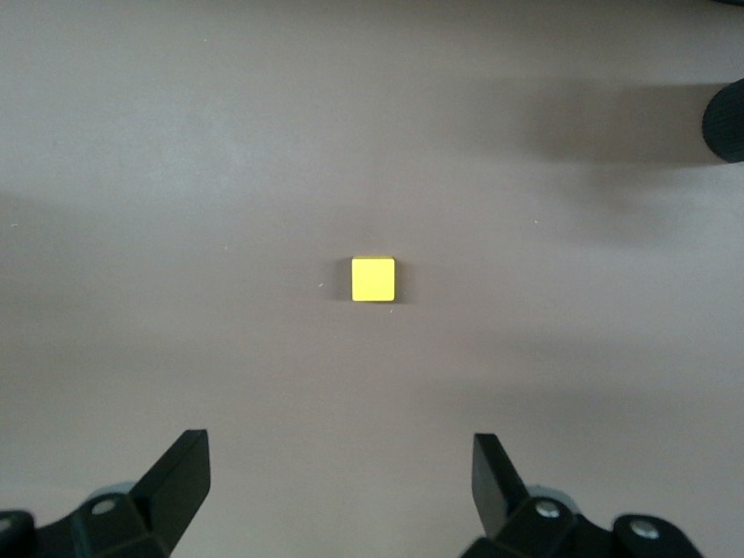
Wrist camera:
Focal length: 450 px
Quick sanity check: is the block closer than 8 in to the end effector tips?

No

